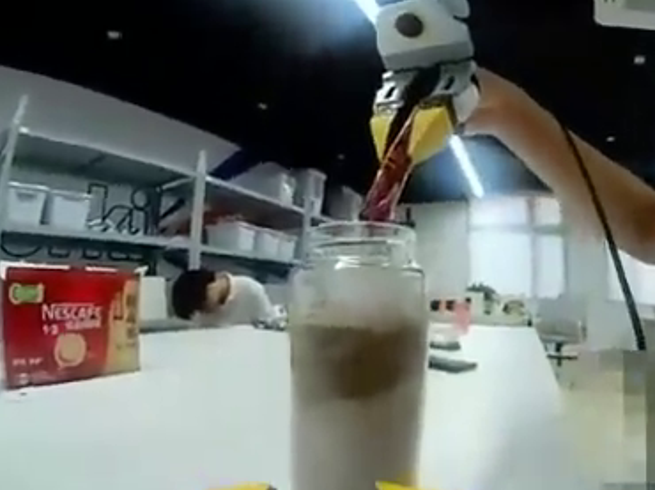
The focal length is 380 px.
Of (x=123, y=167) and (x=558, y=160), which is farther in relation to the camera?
(x=123, y=167)

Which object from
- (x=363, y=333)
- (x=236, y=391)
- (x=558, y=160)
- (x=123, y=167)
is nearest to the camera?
(x=363, y=333)

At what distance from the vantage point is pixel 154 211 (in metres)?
2.918

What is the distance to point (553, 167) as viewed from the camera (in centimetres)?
32.6

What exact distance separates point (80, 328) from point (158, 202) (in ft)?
9.079

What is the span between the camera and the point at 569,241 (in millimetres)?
4291

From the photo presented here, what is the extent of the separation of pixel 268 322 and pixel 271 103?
2477 mm

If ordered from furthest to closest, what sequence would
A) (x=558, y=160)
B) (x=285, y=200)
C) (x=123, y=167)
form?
(x=285, y=200) → (x=123, y=167) → (x=558, y=160)

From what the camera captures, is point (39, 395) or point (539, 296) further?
point (539, 296)

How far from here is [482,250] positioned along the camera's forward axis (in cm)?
493.6

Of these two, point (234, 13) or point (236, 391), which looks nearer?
point (236, 391)

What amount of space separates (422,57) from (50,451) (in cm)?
44.5

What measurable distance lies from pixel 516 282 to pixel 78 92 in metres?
5.329

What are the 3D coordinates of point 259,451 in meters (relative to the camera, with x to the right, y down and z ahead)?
(-0.057, 0.166, 0.267)

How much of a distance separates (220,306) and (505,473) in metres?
1.804

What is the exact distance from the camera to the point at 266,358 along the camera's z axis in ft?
2.443

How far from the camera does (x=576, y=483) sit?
0.177m

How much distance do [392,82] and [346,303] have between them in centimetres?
21.8

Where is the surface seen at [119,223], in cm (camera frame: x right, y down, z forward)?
(-163.0, -22.9, 263.1)

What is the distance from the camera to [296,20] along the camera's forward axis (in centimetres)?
217.2

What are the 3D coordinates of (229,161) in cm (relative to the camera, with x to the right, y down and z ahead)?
(-102.7, -90.3, 380.9)

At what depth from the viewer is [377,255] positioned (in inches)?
6.72

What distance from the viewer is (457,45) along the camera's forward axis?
0.258 metres
